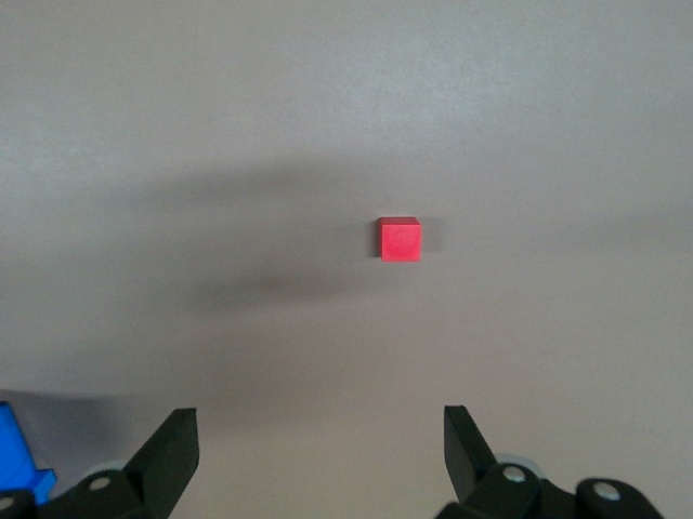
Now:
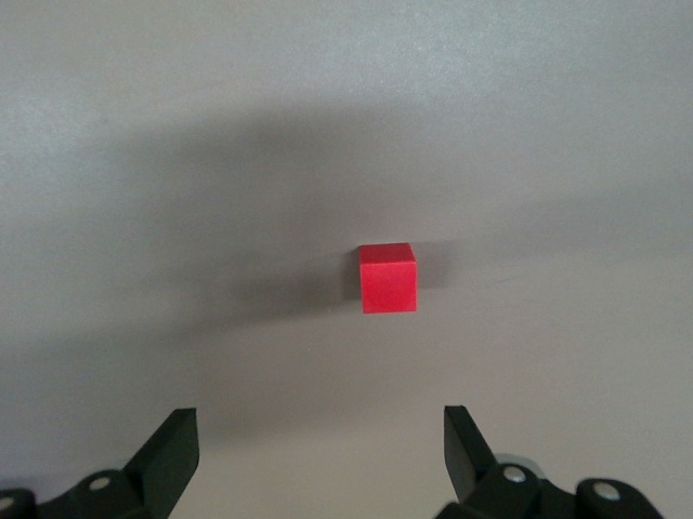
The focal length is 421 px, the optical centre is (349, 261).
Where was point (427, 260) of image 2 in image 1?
[426, 230]
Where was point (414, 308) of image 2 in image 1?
[418, 259]
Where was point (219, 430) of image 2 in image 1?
[260, 360]
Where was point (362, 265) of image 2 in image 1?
[383, 225]
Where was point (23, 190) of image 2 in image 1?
[145, 163]
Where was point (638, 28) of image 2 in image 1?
[567, 81]
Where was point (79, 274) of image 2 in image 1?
[174, 227]
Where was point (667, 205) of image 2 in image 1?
[591, 199]
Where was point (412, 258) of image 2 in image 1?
[417, 223]
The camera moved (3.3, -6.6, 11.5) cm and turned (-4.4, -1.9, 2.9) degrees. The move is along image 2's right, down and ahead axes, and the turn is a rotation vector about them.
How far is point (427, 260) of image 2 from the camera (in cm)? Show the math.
Same point in image 1: (426, 230)
Lens distortion: small
Corrected for the turn = (426, 230) rotated by (4.4, 1.9, -2.9) degrees = (439, 193)
Shift in y = 193 - 260 = -67 px
Pixels from centre = 193 - 261 = -68 px
Depth = (focal length × move down - pixels from centre × move ahead) / shift = (421 × (-6.6) - (-68) × 11.5) / (-67) = (-2778.6 - (-782)) / (-67) = -1996.6 / (-67) = 29.8 cm
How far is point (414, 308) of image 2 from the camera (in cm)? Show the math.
Same point in image 1: (418, 259)
Lens distortion: small
Corrected for the turn = (418, 259) rotated by (4.4, 1.9, -2.9) degrees = (432, 223)
Shift in y = 223 - 308 = -85 px
Pixels from centre = 223 - 261 = -38 px
Depth = (focal length × move down - pixels from centre × move ahead) / shift = (421 × (-6.6) - (-38) × 11.5) / (-85) = (-2778.6 - (-437)) / (-85) = -2341.6 / (-85) = 27.5 cm
